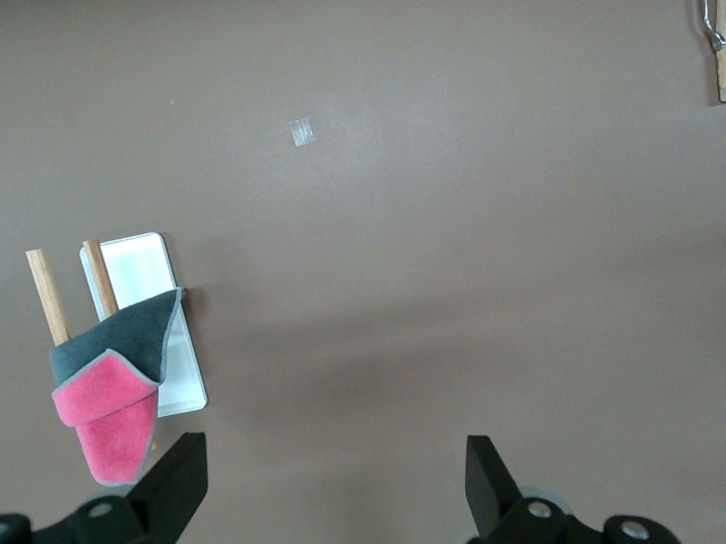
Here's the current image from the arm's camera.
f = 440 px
Is the wooden stick at pixel (36, 255) still farther away than 20 inches along the line the tool tip is pointing?
Nope.

Along the direction of approach, how far does the cloth at pixel (109, 371) lie ahead of the tips? [inches]
Around 11 inches.

Do we move right or left to line up with the wooden stick at pixel (36, 255)?
Left.

Does the end effector need a leftward or rightward shift to align with the cloth at pixel (109, 371)?
Left.

